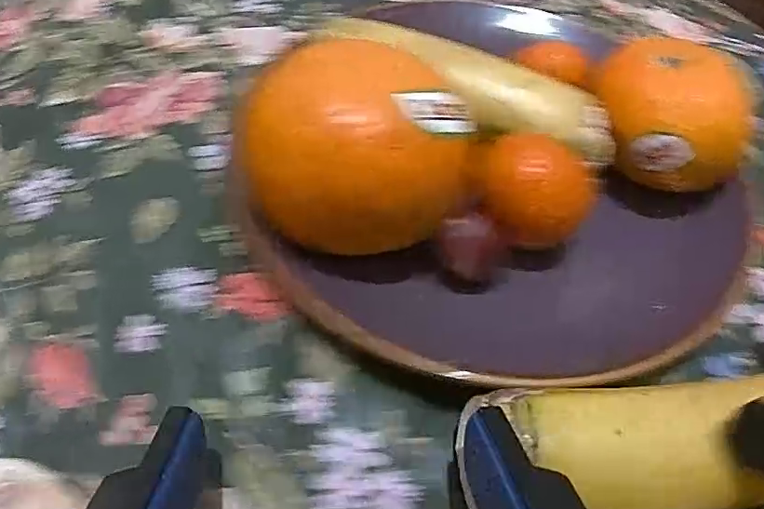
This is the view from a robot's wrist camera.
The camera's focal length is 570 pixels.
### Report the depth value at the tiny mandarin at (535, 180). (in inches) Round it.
6 in

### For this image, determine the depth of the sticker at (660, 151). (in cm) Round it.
16 cm

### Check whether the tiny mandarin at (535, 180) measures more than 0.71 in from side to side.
yes

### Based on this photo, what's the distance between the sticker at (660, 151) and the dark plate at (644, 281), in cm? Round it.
4 cm

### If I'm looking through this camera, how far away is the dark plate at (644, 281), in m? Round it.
0.17 m

